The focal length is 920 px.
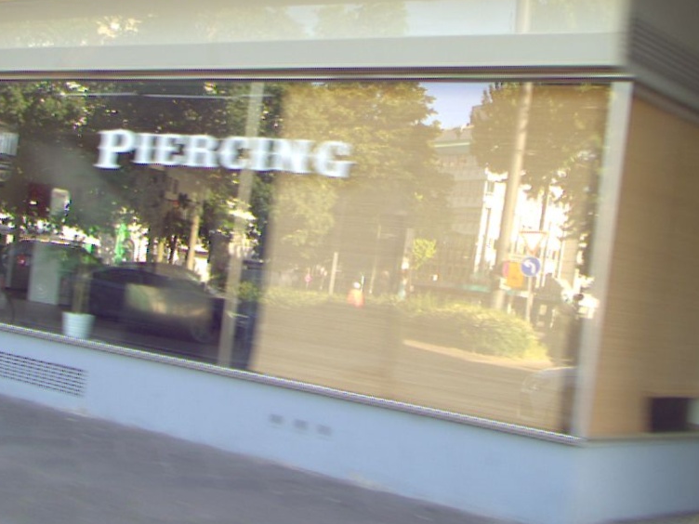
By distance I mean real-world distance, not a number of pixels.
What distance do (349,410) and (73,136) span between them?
1262 cm

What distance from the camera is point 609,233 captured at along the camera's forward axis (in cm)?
577

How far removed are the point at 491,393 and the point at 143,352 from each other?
308 centimetres

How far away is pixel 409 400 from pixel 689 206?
95.0 inches

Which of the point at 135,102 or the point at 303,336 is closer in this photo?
the point at 303,336

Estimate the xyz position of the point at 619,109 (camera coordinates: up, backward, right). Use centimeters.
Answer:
(89, -577, 163)

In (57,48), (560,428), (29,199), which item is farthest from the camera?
(29,199)

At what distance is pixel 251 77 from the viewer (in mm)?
7057

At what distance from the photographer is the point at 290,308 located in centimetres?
691

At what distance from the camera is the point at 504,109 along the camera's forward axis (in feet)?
20.5

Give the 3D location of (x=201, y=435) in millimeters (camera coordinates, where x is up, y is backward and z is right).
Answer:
(-1296, -7021, -1153)

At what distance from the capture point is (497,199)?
6.14 meters

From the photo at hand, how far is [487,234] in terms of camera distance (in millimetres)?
6127

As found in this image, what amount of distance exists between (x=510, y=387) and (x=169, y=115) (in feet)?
31.2

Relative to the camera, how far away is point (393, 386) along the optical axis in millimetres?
6357

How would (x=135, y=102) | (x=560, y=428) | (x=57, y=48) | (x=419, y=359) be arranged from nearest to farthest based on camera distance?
(x=560, y=428), (x=419, y=359), (x=57, y=48), (x=135, y=102)

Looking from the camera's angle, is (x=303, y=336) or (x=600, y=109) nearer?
(x=600, y=109)

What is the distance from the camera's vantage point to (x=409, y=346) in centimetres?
630

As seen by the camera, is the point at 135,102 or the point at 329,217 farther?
the point at 135,102

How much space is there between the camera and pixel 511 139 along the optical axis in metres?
6.19

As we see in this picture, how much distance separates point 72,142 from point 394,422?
14304 mm

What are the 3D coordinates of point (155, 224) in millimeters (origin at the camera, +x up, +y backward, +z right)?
(590, -15065, -3218)

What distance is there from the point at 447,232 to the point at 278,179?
1490 millimetres
